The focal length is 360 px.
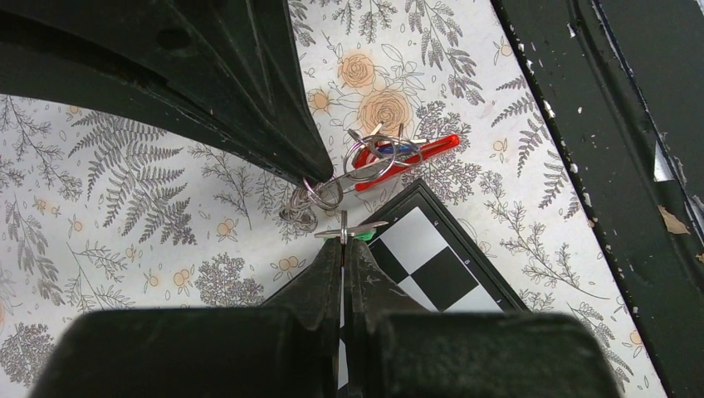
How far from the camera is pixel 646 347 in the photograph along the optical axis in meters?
0.261

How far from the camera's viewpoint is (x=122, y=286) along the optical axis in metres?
0.315

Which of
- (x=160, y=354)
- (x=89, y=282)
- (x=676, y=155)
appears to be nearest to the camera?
(x=160, y=354)

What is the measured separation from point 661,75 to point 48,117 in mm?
505

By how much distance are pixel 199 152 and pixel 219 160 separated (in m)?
0.019

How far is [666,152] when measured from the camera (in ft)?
0.836

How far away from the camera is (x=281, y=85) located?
0.133m

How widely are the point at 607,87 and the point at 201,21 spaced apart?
11.22 inches

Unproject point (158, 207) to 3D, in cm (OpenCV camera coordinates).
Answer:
(-17.1, 0.4, 31.0)

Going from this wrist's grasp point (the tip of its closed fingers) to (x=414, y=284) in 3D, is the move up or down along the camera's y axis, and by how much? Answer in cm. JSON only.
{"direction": "down", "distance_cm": 4.1}

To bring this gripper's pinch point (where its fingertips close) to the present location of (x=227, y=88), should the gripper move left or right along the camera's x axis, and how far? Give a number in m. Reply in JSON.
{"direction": "left", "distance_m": 0.033}

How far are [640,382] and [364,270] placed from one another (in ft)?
0.937

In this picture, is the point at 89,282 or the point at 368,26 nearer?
the point at 368,26

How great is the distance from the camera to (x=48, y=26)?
7.4 centimetres

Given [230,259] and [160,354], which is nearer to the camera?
[160,354]

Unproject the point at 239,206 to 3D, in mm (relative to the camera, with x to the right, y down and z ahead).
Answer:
(-96, 3, 300)

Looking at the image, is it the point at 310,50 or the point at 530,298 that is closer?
the point at 530,298

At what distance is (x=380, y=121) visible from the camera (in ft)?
0.932

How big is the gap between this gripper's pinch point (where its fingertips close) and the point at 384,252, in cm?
11.9

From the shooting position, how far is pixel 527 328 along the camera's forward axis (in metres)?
0.032

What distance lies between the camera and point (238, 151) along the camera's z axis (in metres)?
0.122

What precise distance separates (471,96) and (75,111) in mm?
345

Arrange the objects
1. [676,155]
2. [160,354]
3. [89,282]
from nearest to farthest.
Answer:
[160,354]
[676,155]
[89,282]

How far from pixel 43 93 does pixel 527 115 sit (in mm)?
281

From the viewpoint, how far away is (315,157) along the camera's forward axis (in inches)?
5.44

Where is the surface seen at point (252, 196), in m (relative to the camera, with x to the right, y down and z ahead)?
(-0.084, -0.005, 0.299)

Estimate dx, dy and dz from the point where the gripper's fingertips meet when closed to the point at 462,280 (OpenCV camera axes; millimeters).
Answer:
(81, 38, 108)
